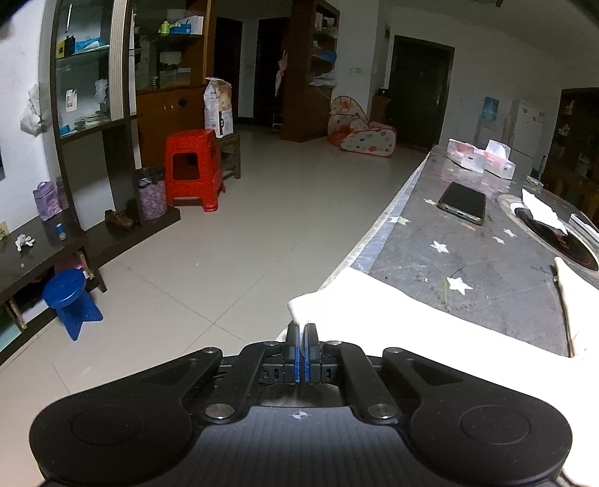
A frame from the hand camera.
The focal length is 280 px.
Which of the two, point (x=293, y=136) or point (x=208, y=173), is further from the camera?
Point (x=293, y=136)
Depth of point (x=150, y=149) from the viewer? Roughly is fine.
1.5 meters
How far apart, point to point, are point (x=208, y=173) and point (x=145, y=92)? Roughly is fine.
0.7 meters
Quick one: point (x=145, y=92) nearer the lens than point (x=467, y=57)? True or false?
True
Estimate the true distance between point (x=467, y=57) and point (x=150, y=149). Roughly is fine.
4.8 meters
Find the depth of point (x=166, y=253). Roughly is fine.
1.4 meters
